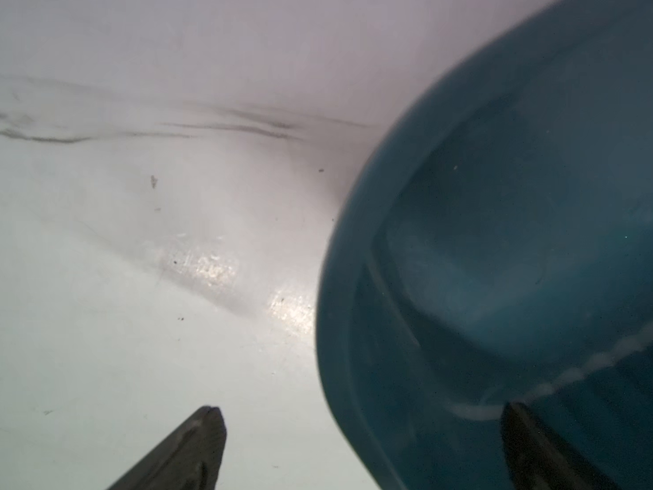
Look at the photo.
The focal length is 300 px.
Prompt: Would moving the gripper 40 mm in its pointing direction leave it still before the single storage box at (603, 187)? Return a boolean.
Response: true

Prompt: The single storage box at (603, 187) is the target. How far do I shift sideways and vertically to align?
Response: 104 mm to the right, 53 mm up

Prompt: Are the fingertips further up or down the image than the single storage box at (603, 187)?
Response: down

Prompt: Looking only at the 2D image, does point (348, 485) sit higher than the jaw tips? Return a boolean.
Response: false

